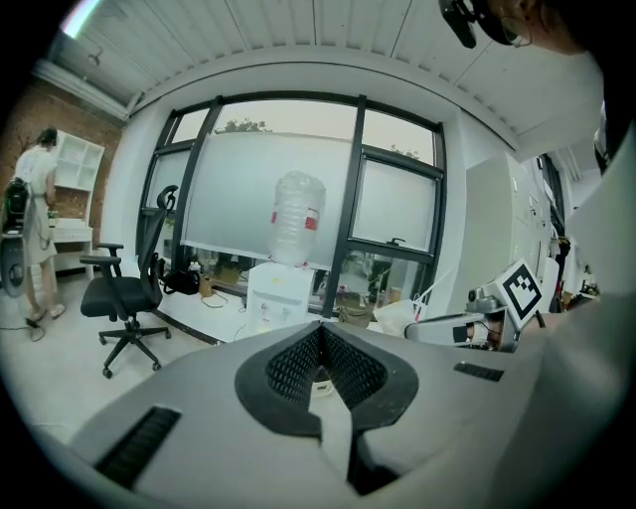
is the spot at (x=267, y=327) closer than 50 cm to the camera No.
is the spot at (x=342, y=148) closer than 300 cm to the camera Yes.
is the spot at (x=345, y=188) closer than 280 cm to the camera Yes.
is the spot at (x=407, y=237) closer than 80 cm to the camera No.
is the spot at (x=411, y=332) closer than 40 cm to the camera Yes.
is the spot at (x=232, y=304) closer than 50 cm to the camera No.
